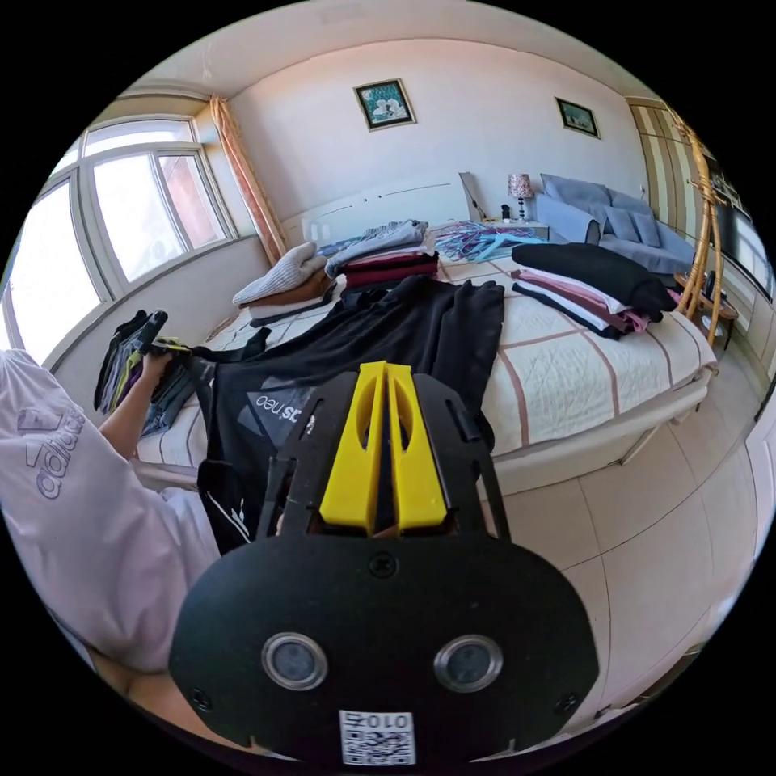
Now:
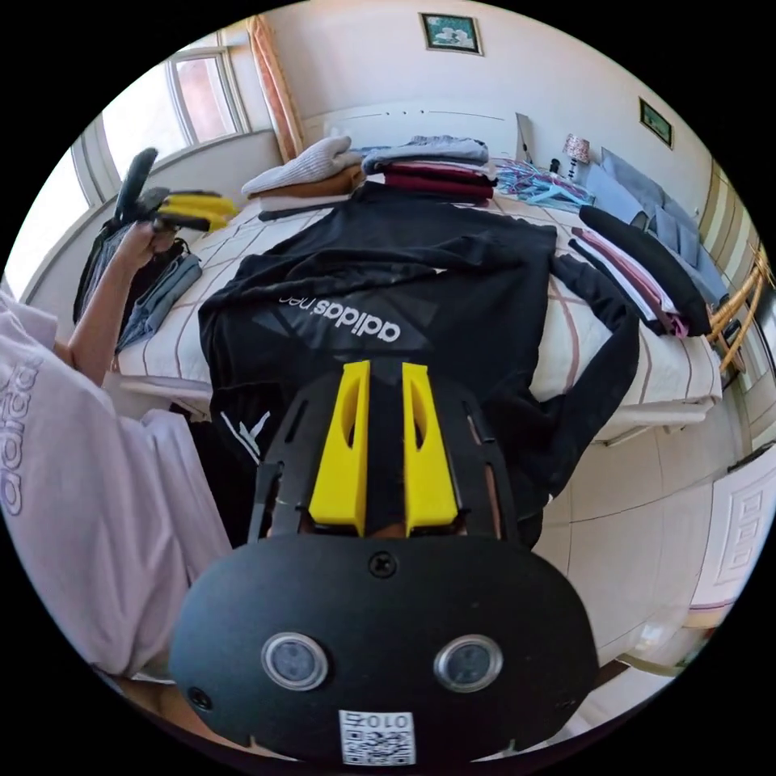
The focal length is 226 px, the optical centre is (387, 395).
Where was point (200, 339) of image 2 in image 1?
[206, 434]
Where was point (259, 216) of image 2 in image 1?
[251, 323]
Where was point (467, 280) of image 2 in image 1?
[407, 358]
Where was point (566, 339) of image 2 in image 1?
[507, 384]
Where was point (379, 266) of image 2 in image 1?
[337, 362]
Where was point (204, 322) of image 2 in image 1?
[208, 421]
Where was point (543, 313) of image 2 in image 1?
[477, 368]
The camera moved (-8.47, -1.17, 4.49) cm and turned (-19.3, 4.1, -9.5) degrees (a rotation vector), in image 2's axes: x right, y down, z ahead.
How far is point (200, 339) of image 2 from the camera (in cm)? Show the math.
In image 1: (206, 434)
Lens distortion: too large to triangulate
Depth ≈ 32.2 cm
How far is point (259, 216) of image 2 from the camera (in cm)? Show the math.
In image 1: (251, 323)
Lens distortion: too large to triangulate
Depth ≈ 53.9 cm
